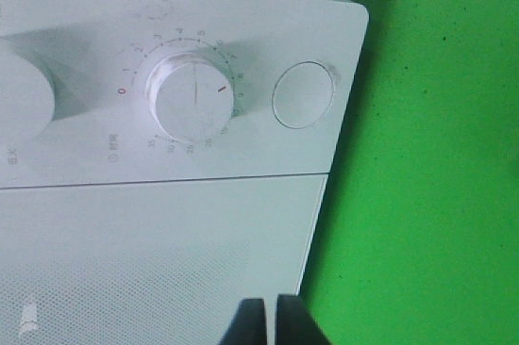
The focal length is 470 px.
- d(the knob located at (192, 91), the button located at (303, 93)) (cm): 6
- the button located at (303, 93) observed depth (cm): 24
- the knob located at (192, 91) physical width (cm): 4
- true width of the button located at (303, 93) (cm): 3
